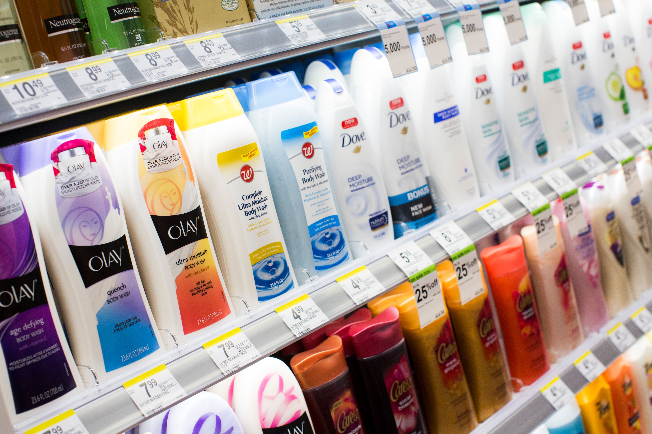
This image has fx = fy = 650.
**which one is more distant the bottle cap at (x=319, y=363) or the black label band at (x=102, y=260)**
The bottle cap

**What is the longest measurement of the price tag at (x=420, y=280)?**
Approximately 99 mm

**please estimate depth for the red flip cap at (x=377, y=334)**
Approximately 743 mm

